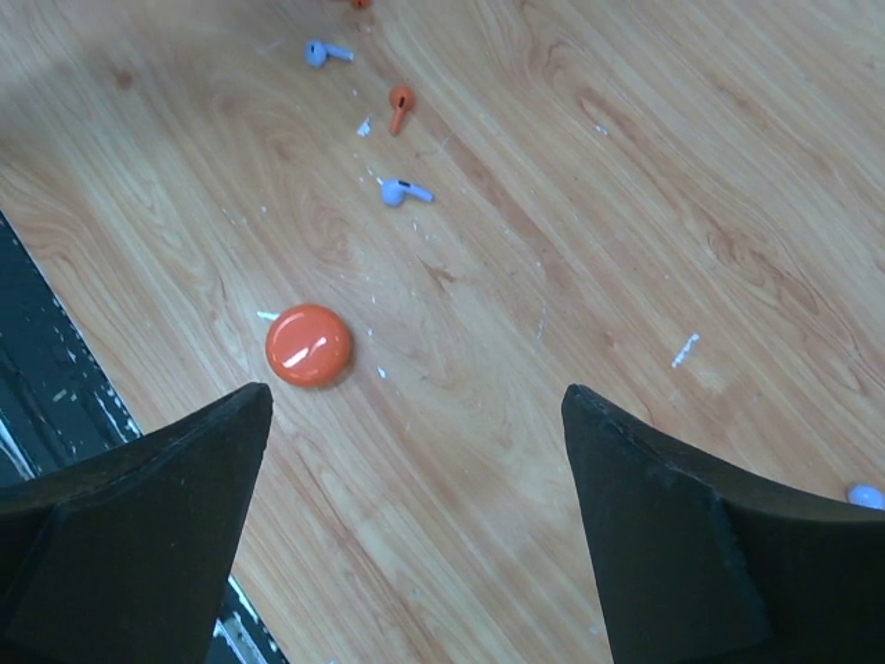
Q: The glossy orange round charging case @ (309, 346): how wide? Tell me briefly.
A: 5.0 centimeters
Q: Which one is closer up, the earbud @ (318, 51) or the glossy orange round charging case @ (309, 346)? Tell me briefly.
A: Should be the glossy orange round charging case.
